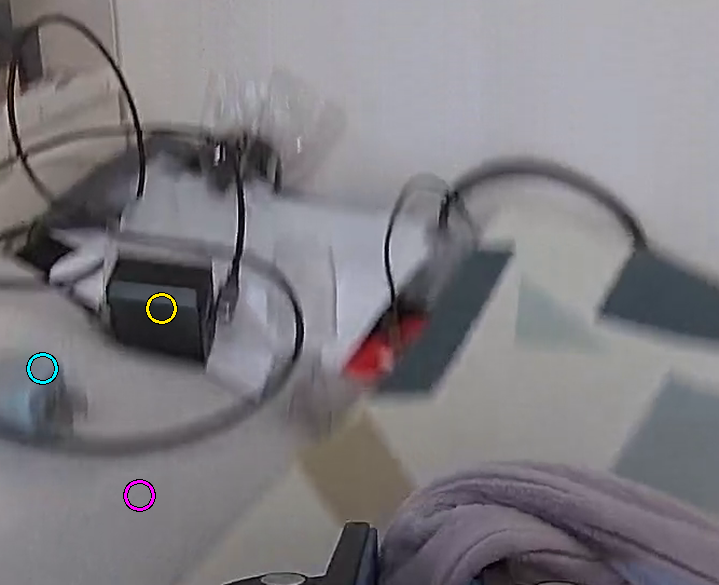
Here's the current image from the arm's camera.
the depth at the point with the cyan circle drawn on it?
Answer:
Roughly 343 millimeters.
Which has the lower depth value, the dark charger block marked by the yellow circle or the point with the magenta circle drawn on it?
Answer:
Pretty sure it's the point with the magenta circle drawn on it.
